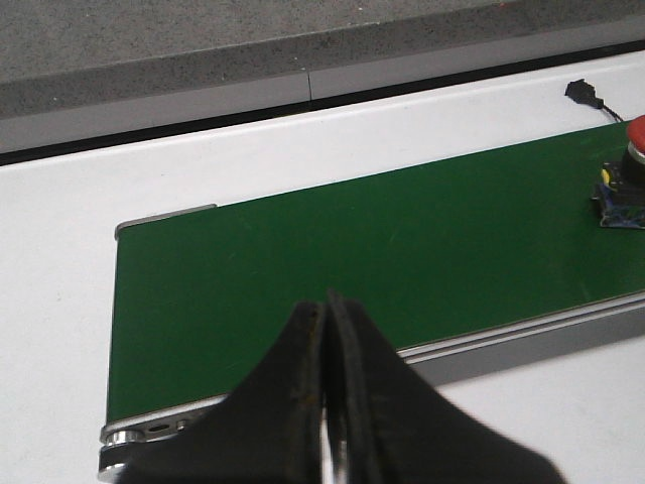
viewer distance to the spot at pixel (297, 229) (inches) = 14.5
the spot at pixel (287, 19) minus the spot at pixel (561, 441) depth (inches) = 7.2
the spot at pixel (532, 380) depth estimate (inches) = 13.8
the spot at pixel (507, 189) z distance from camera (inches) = 14.8
